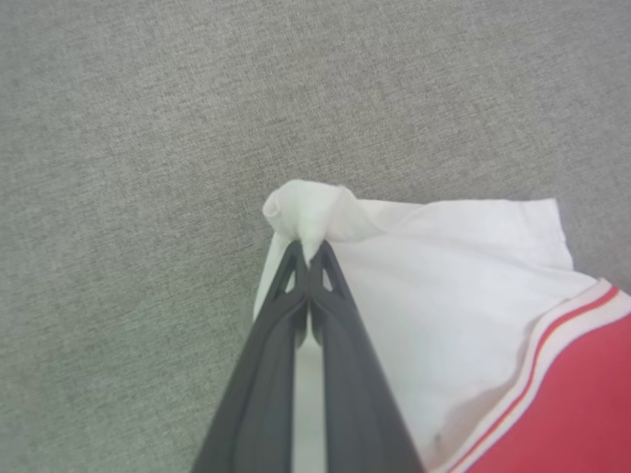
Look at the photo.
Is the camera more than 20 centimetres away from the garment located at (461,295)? No.
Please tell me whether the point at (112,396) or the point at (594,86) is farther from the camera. The point at (594,86).
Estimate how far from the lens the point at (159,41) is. 14.3 centimetres.
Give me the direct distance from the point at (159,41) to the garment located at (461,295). 17.5 centimetres.
